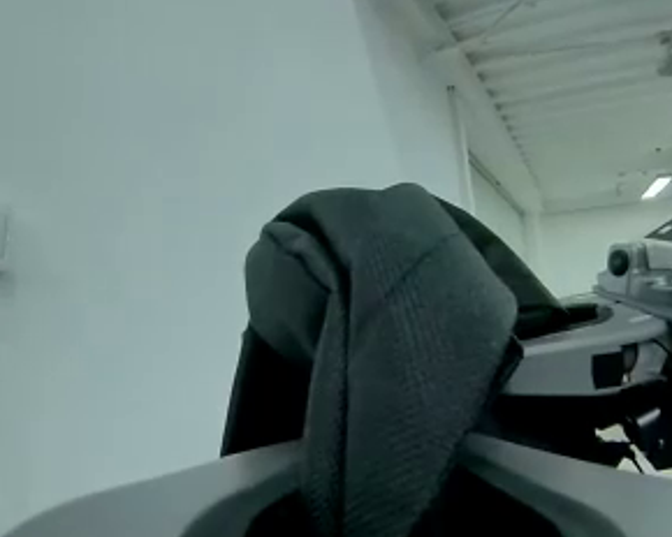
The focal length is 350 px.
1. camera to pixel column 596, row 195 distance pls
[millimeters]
4698
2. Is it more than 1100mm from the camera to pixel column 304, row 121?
no
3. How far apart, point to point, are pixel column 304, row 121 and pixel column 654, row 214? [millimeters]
5934
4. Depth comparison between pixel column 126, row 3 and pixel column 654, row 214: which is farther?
pixel column 654, row 214
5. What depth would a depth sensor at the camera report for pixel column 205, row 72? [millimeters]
646
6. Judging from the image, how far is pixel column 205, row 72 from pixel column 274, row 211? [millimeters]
325
